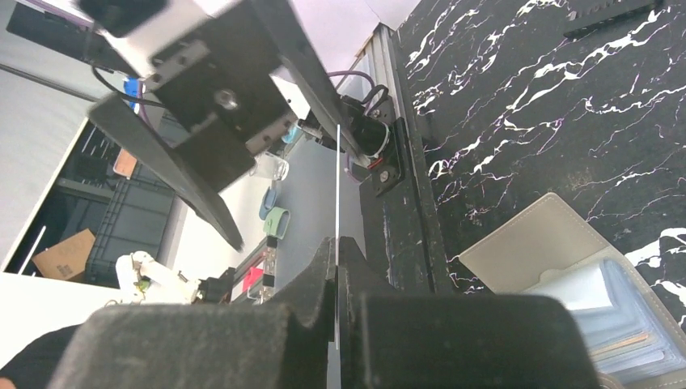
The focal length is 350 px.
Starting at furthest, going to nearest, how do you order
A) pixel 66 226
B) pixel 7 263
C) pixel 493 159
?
pixel 66 226, pixel 7 263, pixel 493 159

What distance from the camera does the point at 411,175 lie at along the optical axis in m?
0.53

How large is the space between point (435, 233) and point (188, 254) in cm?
201.7

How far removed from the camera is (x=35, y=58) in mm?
2648

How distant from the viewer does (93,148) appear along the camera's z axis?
262.8cm

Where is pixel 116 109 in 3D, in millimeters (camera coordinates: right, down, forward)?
(-135, -52, 206)

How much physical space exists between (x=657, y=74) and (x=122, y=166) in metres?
2.65

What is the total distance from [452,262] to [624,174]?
0.621ft

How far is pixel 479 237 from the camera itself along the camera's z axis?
1.283ft

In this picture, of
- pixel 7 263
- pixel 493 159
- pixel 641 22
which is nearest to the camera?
pixel 641 22

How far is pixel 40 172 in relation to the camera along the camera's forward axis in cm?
237.2

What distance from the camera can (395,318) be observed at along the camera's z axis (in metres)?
0.03

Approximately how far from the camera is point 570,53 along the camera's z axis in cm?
36.0

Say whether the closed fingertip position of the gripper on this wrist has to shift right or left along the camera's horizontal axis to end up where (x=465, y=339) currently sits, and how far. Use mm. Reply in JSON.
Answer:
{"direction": "right", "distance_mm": 19}

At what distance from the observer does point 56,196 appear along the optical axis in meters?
2.37

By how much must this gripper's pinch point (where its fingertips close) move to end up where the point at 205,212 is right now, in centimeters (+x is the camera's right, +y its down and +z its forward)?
(-7.6, -0.9, 6.3)

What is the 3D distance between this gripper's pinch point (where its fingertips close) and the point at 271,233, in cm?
80.1

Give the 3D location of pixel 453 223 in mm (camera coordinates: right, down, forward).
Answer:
(135, 31, 430)

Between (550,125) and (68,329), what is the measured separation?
4.501 feet

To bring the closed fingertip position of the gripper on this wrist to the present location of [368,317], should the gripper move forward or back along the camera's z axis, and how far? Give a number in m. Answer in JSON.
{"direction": "back", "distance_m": 0.117}

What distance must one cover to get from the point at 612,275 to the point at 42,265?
105.46 inches

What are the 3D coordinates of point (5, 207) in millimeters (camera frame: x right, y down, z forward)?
(-2134, 62, 2190)

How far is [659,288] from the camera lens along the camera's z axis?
9.72 inches

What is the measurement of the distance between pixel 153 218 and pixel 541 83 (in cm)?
237.5

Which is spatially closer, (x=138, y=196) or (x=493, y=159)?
(x=493, y=159)

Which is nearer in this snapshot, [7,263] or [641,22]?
[641,22]

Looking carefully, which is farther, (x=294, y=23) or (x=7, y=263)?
(x=7, y=263)
